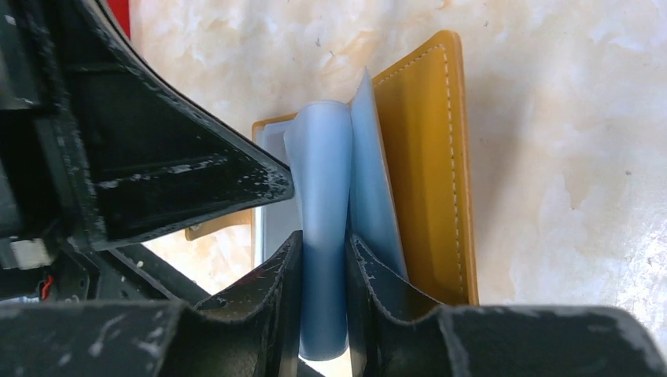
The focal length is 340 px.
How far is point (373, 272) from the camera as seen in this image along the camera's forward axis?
0.10m

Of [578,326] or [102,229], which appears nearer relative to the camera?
[578,326]

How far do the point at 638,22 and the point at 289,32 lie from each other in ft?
0.53

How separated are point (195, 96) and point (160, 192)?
0.439ft

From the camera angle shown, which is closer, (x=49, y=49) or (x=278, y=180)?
(x=49, y=49)

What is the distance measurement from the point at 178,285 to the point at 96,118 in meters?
0.18

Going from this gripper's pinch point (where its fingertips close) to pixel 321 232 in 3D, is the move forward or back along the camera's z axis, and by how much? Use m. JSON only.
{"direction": "back", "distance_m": 0.023}

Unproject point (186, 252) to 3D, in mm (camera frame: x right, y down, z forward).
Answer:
(-108, 46, 250)

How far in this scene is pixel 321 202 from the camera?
0.13m

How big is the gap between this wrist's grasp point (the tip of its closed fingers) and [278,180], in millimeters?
34

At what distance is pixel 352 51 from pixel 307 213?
0.10 m

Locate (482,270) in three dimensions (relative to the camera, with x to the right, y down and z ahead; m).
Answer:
(0.066, 0.035, 0.149)

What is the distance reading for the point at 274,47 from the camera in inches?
8.12

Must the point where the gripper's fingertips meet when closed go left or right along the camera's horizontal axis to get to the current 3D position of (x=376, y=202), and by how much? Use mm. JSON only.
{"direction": "right", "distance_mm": 19}

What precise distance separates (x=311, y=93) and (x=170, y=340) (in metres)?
0.17

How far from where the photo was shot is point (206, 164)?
14.0cm

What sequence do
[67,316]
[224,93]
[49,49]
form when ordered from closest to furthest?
[67,316] → [49,49] → [224,93]

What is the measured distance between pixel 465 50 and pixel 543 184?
0.07m

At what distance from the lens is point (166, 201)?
5.31 inches

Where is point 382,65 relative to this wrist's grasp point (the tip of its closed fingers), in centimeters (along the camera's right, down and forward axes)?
(2.9, -8.4, 2.3)

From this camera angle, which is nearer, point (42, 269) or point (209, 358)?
point (209, 358)

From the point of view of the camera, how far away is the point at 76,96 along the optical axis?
0.11 m

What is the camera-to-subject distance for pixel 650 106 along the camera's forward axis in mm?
121

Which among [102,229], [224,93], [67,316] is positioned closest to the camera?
[67,316]

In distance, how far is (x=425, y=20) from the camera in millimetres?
160

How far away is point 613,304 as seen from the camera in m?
0.13

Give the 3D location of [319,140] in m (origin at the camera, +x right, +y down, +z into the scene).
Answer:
(-0.005, -0.019, 0.129)
